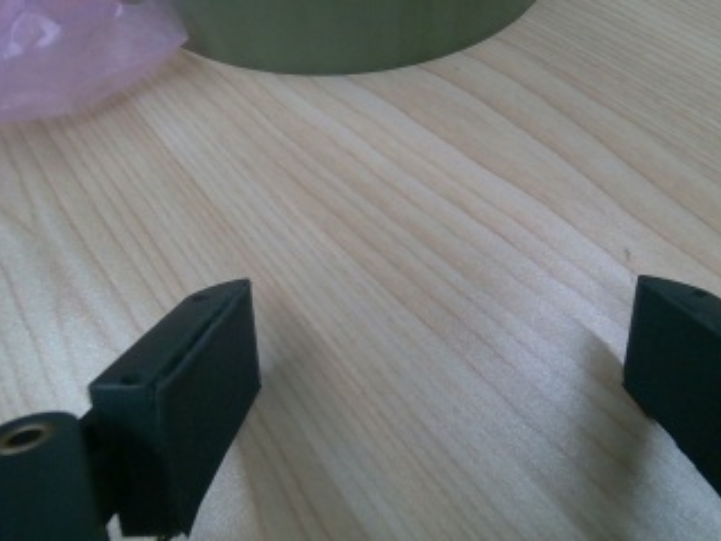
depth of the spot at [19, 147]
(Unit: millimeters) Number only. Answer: 142
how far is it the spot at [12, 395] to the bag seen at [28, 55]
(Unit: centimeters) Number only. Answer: 9.6
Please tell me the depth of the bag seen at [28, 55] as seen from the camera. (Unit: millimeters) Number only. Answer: 144
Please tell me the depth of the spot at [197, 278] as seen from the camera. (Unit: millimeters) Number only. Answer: 118
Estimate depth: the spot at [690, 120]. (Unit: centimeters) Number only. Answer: 13.2
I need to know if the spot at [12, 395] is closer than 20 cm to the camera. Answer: yep
